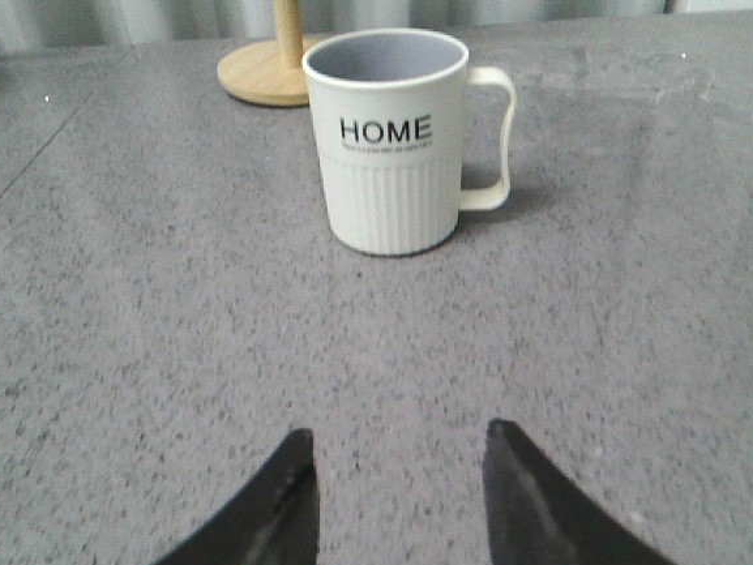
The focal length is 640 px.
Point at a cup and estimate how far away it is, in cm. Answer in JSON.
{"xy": [385, 85], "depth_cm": 29.0}
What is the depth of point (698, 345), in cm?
29.1
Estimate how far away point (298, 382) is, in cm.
28.2
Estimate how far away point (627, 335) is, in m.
0.298
